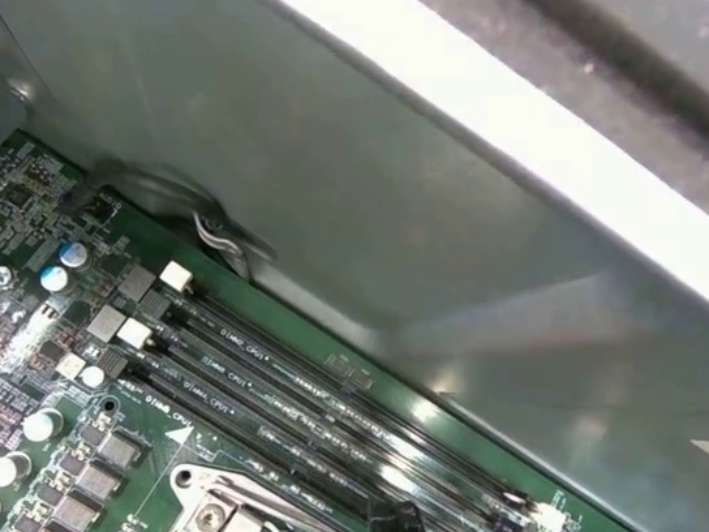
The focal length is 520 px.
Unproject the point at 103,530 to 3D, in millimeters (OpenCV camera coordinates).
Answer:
(-76, 79, 148)

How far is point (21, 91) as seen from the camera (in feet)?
0.41

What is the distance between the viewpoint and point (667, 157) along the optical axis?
3.5 cm

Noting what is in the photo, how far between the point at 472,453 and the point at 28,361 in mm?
148

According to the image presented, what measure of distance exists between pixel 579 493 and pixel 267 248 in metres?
0.14

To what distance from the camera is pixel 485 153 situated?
0.03 m

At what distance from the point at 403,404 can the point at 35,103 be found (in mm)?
140

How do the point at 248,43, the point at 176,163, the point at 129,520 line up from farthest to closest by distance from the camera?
the point at 129,520 → the point at 176,163 → the point at 248,43

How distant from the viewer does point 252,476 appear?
0.528 ft

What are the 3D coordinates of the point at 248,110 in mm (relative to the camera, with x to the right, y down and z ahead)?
(-16, -24, 79)

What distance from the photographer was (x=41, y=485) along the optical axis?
14.6 cm

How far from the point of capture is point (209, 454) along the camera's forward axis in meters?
0.16

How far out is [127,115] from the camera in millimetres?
108

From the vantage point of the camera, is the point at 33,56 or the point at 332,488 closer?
the point at 33,56

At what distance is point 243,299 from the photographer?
6.76 inches

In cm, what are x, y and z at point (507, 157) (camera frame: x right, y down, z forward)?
(1.0, -0.7, 3.3)

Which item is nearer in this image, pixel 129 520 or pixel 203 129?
pixel 203 129

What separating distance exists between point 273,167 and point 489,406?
10.2 cm

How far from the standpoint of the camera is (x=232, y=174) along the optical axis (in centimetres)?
10.8

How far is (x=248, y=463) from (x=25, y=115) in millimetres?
119

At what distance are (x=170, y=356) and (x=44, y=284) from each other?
1.68 inches

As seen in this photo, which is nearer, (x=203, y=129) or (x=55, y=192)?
(x=203, y=129)

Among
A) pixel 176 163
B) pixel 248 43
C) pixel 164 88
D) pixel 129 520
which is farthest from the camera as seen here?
pixel 129 520
